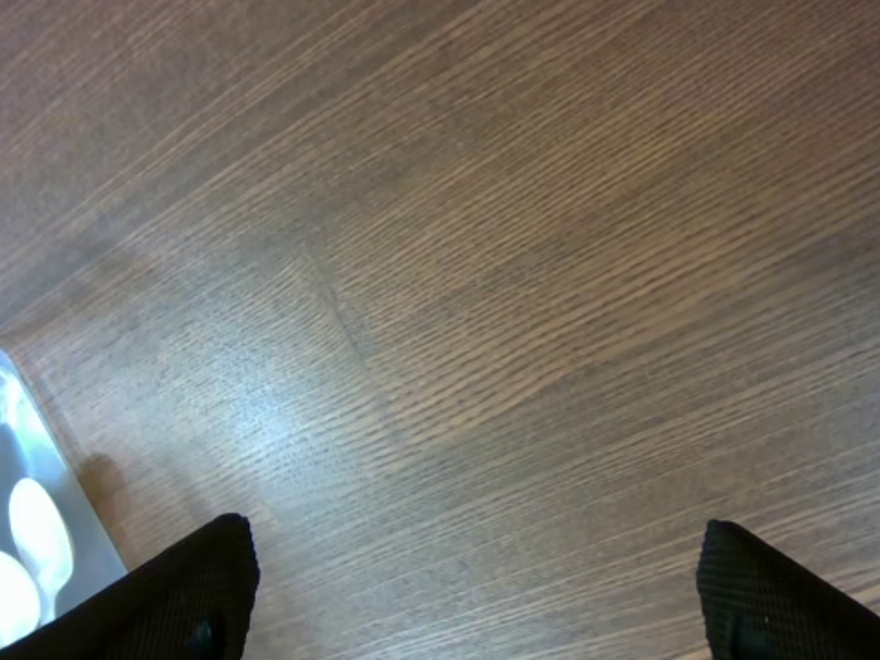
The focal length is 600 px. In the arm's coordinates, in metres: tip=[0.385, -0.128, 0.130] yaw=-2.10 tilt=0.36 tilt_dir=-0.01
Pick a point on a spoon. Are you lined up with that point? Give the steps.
Spoon: at (33, 515)
Spot straight below the gripper: (545, 376)
Offset right in the picture ≈ -0.234 m
Offset up in the picture ≈ -0.075 m
Picture right, in the arm's axes = (cos(yaw), sin(yaw)) = (cos(-2.10), sin(-2.10)) = (-0.505, -0.863)
Picture up, in the arm's axes = (-sin(yaw), cos(yaw)) = (0.863, -0.505)
Move = offset right × picture right + offset up × picture up = -0.234 × (-0.505, -0.863) + (-0.075) × (0.863, -0.505) = (0.053, 0.240) m
Target = tip + move = (0.385, -0.128) + (0.053, 0.240) = (0.438, 0.112) m
Distance to move = √(0.053² + 0.240²) = 0.246 m
Lined up (within 0.02 m)? 0.246 ≥ 0.02, so no
